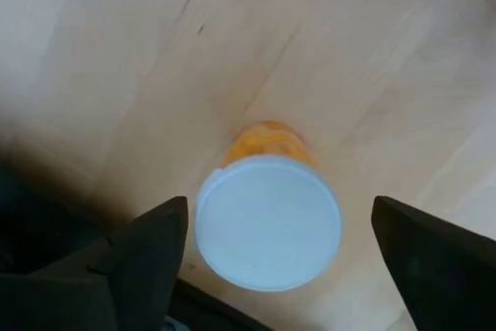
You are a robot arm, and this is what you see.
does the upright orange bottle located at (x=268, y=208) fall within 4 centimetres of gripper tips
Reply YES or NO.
YES
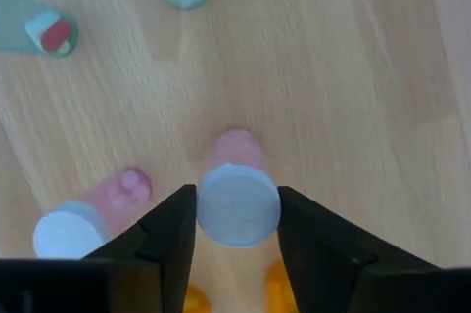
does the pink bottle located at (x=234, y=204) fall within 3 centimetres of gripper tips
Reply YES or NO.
YES
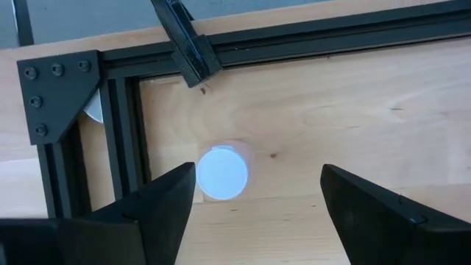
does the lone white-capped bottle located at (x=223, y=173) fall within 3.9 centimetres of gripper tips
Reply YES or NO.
YES
